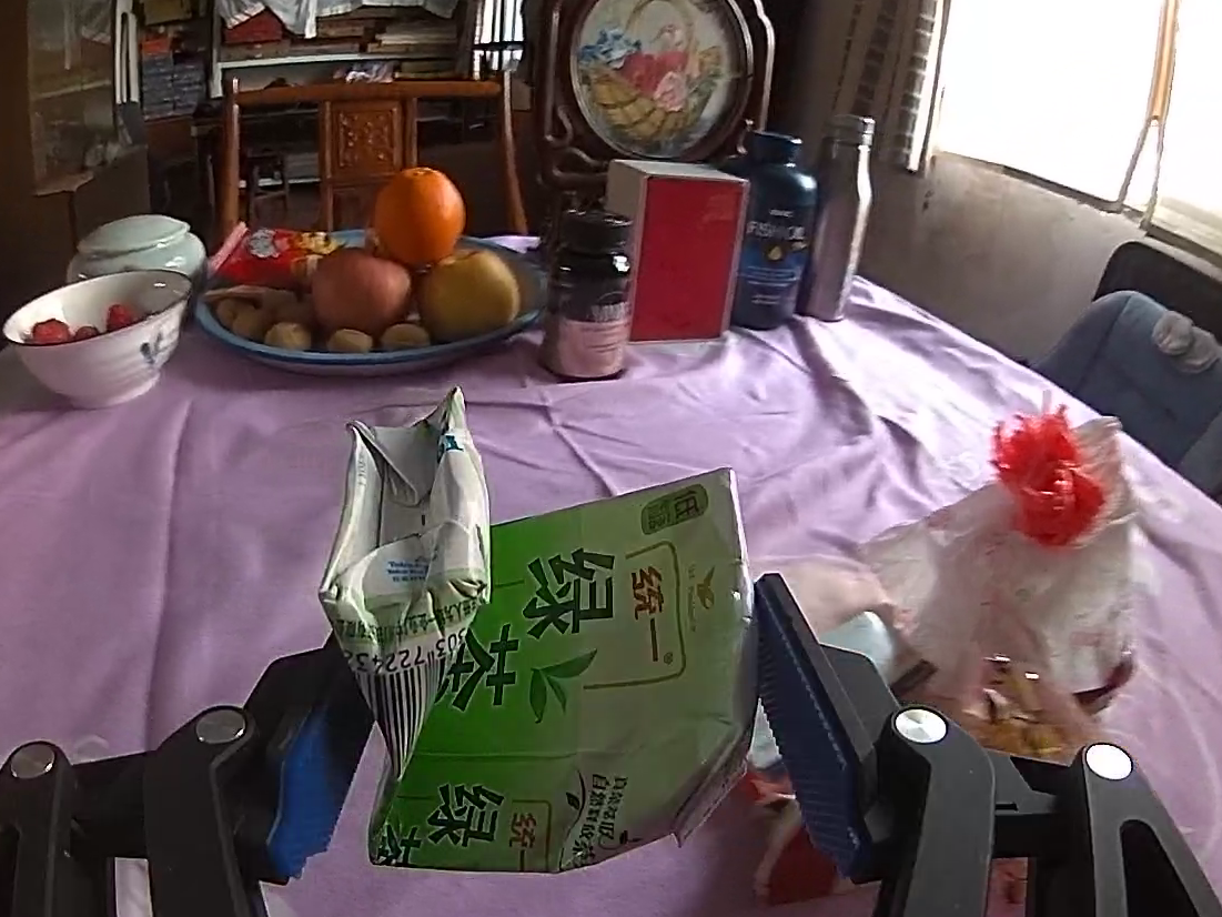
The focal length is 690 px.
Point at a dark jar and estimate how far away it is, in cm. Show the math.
Pixel: (588, 294)
Edge pixels: (548, 292), (628, 298)
Apparent size = √((628 - 548)² + (298 - 292)²) = 80 px
Physical size ≈ 5.6 cm
Depth = focal length · physical size / apparent size = 690 · 5.6 / 80 = 48.3 cm
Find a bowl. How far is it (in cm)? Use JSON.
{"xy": [98, 358], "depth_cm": 36.8}
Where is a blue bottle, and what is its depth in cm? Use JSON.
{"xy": [777, 228], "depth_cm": 57.1}
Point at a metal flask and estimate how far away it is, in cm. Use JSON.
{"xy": [844, 219], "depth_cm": 63.0}
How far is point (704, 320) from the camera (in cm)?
57.5
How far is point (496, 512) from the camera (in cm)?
34.6
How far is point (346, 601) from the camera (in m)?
0.086
